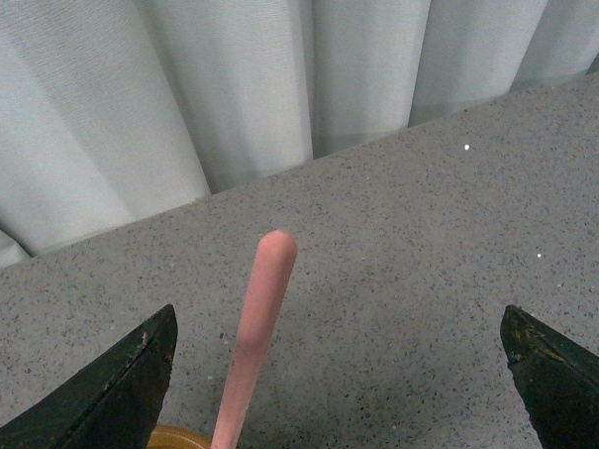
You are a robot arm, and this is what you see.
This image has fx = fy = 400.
Can you tell if point (281, 445) is more than 13 centimeters away from the camera?
=> yes
how far apart point (455, 282) and point (393, 90)
Use centimeters.
=> Somewhere around 19.4 centimeters.
Please give distance of point (151, 40) from point (410, 161). Use centimeters.
=> About 24.3 centimeters, straight-line.
Depth-wise, point (455, 282) or point (425, 417): which comes first?
=> Should be point (425, 417).
